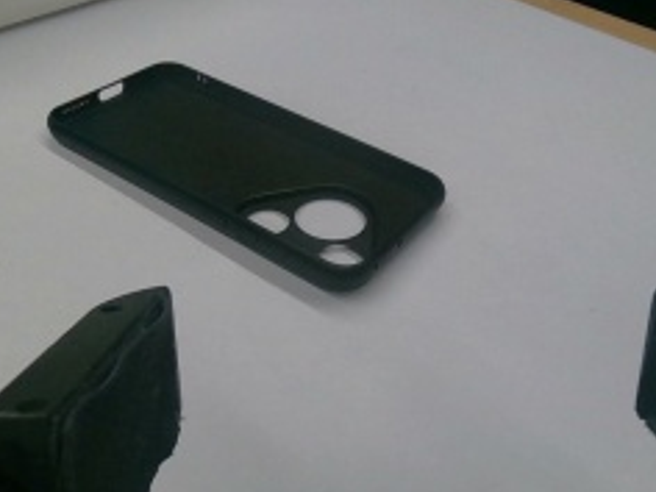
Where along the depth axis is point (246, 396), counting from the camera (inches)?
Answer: 7.2 inches
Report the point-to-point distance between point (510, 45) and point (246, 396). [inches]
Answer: 11.9 inches
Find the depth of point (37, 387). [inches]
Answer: 2.7 inches
